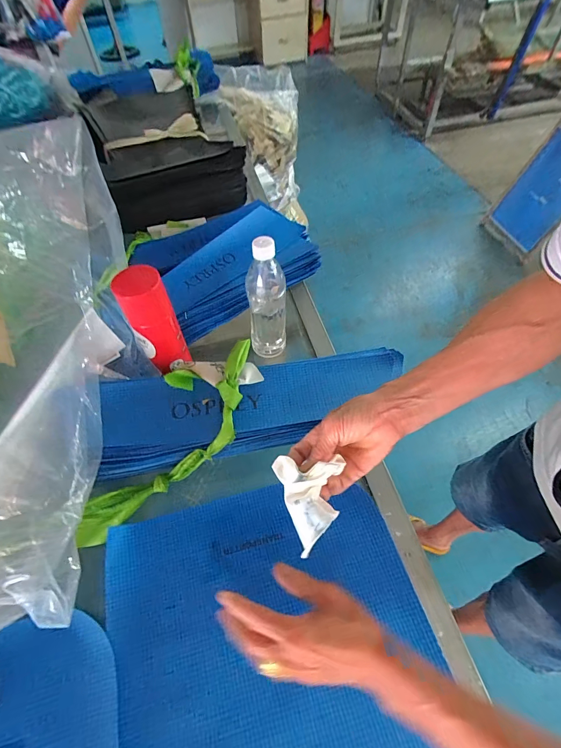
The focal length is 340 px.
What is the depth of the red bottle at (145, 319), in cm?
49.0
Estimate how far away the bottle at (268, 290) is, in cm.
52.7
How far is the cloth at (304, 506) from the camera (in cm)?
32.3
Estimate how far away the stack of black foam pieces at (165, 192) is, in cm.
80.3
